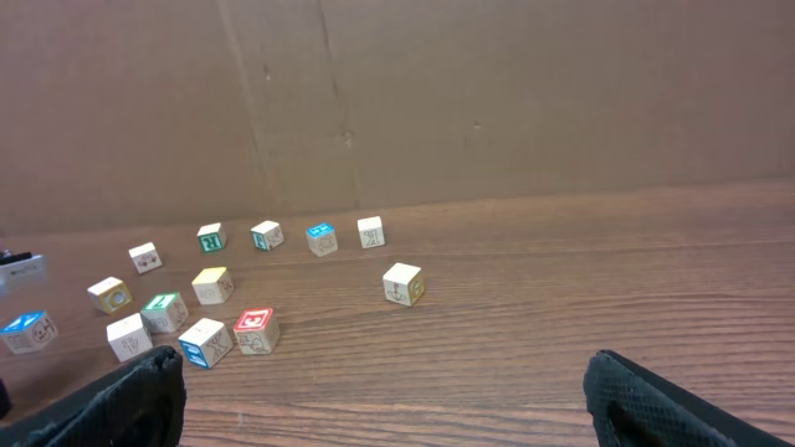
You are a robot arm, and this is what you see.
The side of the gripper that the red-faced cube at (x=257, y=324) is on is the left.
In this image, the depth of the red-faced cube at (x=257, y=324) is roughly 0.369 m.
The green-bordered white cube at (x=164, y=312) is located 0.406 m from the end effector's fingertips.
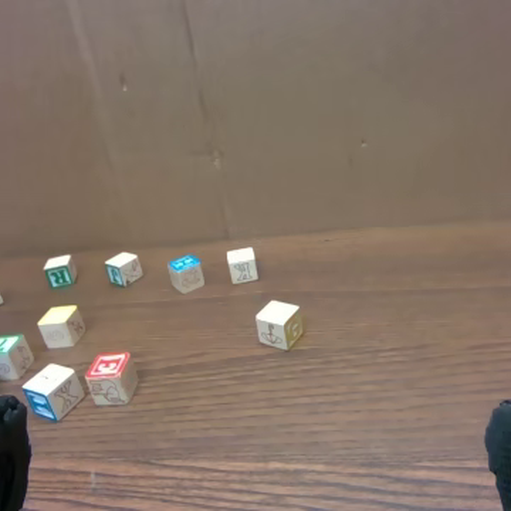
The side of the gripper that the red-faced cube at (x=112, y=371) is on is the left.
In this image, the depth of the red-faced cube at (x=112, y=371) is roughly 0.369 m.
The green-bordered white cube at (x=6, y=356) is located 0.406 m from the end effector's fingertips.
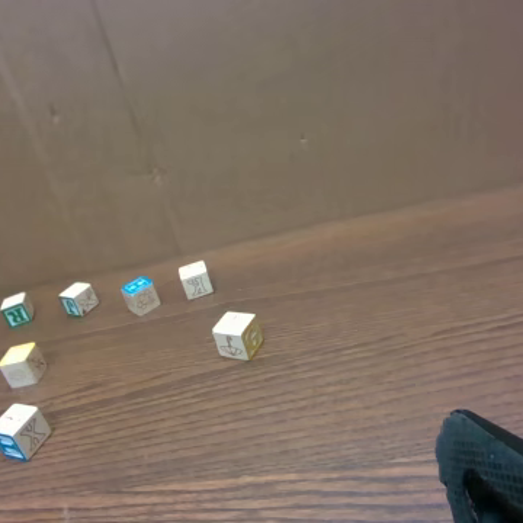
The side of the gripper that the pale block at (x=19, y=433) is on is the left.
In this image, the depth of the pale block at (x=19, y=433) is roughly 0.370 m.
